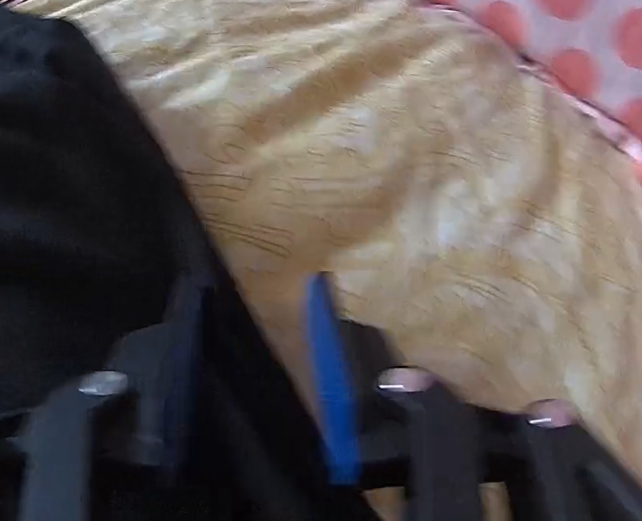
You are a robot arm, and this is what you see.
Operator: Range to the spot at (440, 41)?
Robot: 0.222m
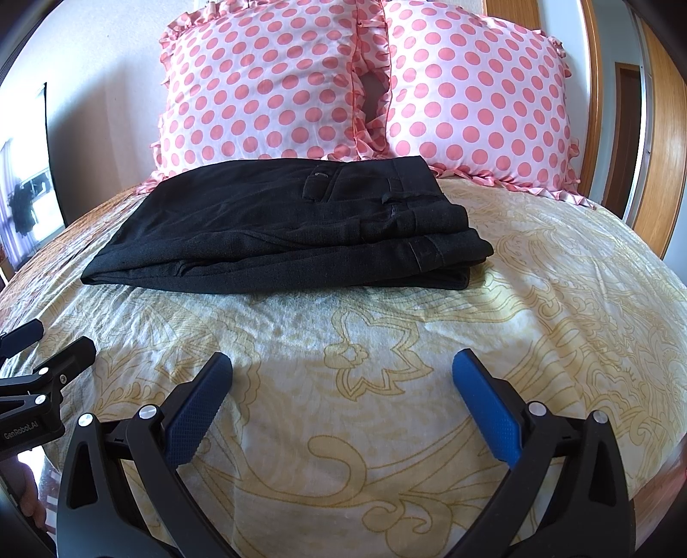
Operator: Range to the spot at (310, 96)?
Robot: 0.369m
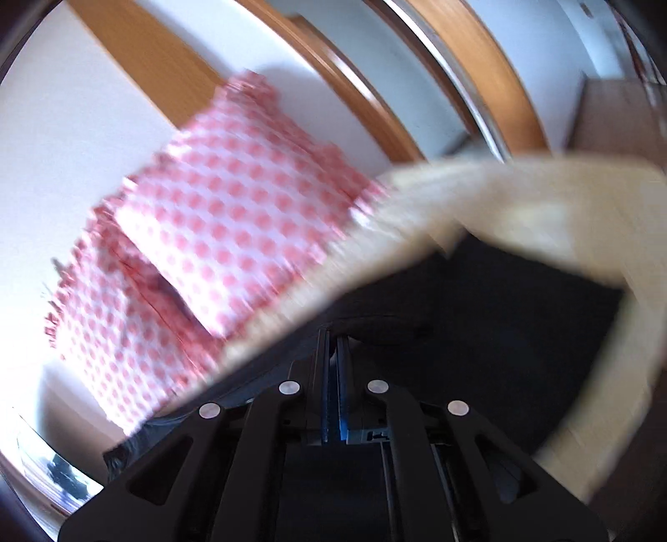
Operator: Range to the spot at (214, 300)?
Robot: 0.428m
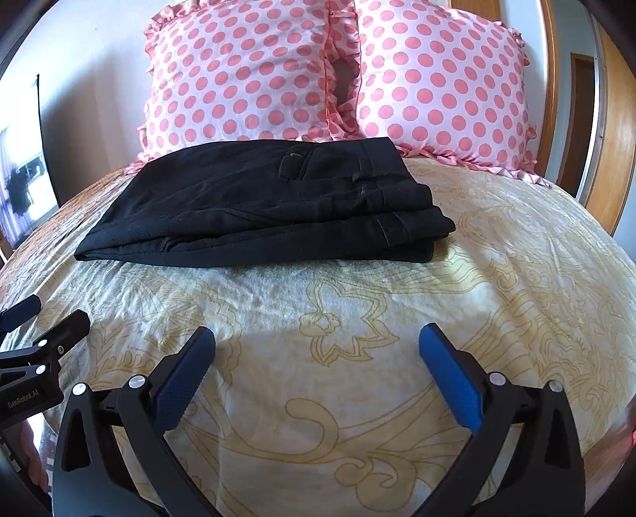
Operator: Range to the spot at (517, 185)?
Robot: 0.318m
